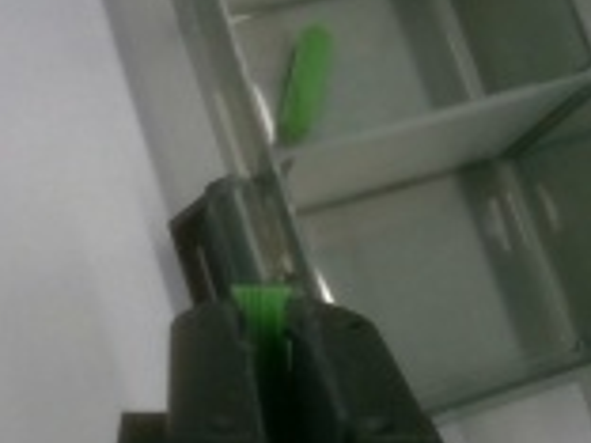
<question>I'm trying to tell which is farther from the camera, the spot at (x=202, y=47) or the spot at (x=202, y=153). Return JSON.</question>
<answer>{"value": "spot at (x=202, y=153)"}</answer>
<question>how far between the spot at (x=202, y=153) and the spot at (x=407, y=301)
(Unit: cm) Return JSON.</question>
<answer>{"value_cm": 6}</answer>
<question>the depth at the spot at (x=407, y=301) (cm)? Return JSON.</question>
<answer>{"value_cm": 19}</answer>
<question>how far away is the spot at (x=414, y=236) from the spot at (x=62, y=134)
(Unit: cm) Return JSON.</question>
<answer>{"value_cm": 8}</answer>
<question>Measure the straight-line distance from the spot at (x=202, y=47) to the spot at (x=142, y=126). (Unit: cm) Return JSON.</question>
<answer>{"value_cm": 3}</answer>
